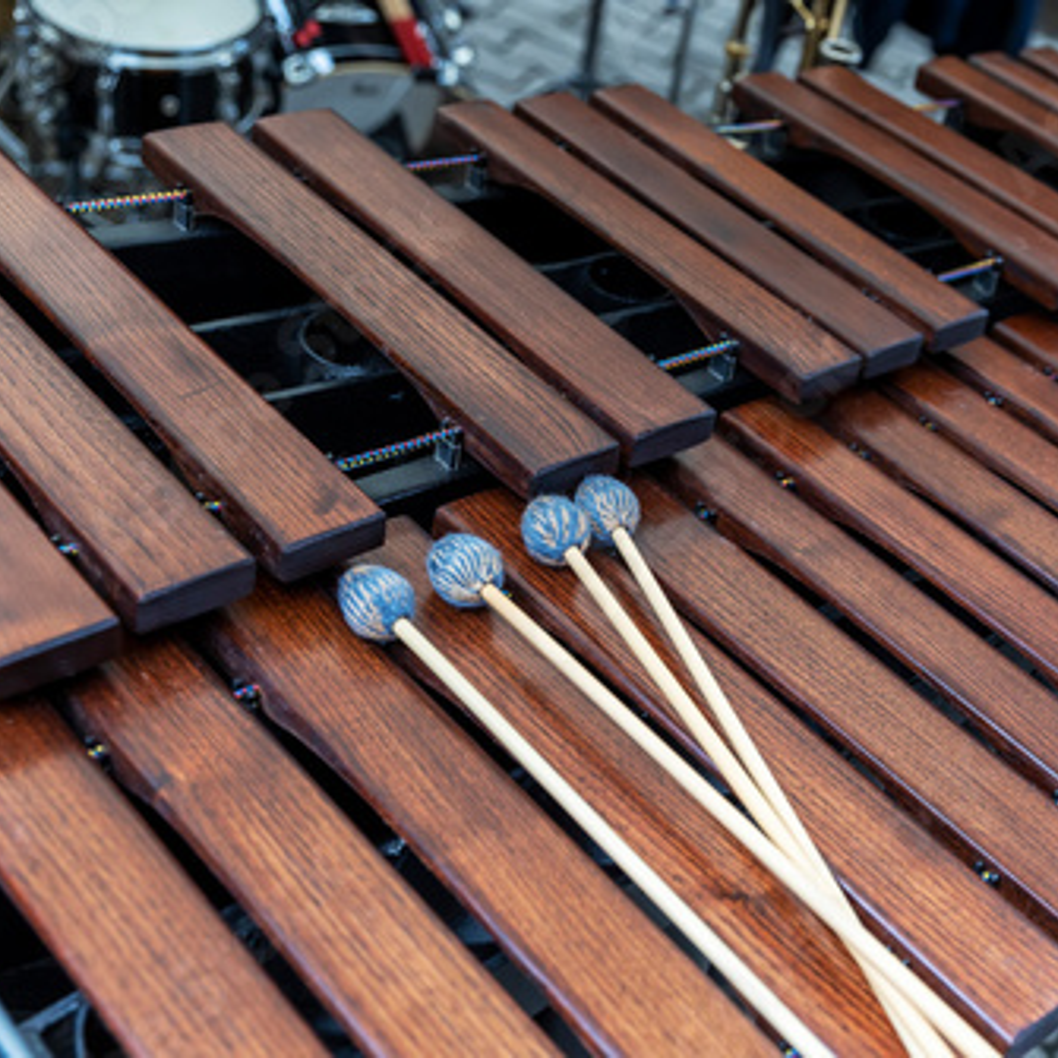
From one end to the other, the drum hoop @ (156, 58) is roughly 0.35m.
From the viewpoint of this photo, the drum hoop @ (156, 58) is 3.42m away.
